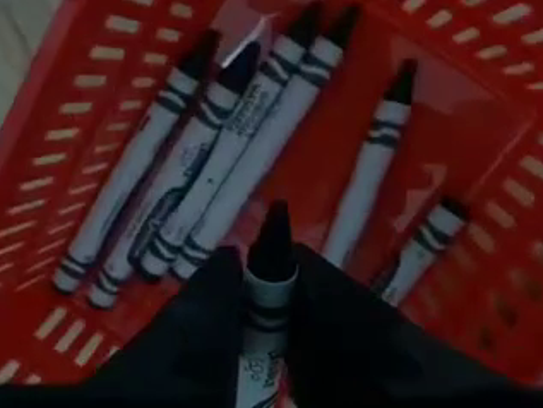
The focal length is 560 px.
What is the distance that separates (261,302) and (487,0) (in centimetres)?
6.8

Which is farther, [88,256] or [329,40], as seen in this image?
[88,256]

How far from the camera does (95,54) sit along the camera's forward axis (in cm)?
11.1

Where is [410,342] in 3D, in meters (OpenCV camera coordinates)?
(0.016, 0.016, 0.070)

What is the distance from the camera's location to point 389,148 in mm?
147

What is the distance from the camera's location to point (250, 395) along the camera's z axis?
0.320ft

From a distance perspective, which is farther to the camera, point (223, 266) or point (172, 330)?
point (223, 266)

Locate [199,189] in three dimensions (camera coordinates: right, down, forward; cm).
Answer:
(-2.0, -0.4, 15.3)

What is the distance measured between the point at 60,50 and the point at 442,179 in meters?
0.102

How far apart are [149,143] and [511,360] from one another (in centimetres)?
9.9

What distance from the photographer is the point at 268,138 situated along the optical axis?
5.83 inches

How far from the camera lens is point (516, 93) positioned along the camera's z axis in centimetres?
14.0

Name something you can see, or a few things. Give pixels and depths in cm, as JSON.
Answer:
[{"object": "red basket", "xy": [86, 114], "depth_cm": 12.4}]

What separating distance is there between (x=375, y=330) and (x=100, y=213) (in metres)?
0.105

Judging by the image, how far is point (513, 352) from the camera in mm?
118

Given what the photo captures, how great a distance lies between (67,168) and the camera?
0.131 metres

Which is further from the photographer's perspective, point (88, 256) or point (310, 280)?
point (88, 256)

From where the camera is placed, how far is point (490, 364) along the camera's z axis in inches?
4.81
